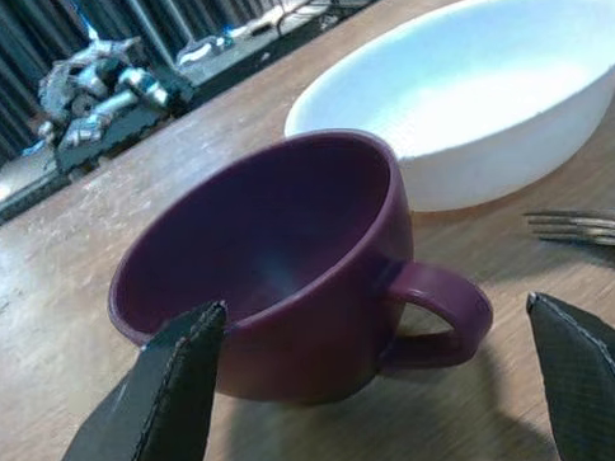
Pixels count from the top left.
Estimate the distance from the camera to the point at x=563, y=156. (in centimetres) About 20 cm.
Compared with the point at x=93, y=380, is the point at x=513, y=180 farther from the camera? Nope.
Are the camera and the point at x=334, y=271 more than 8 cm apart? Yep.
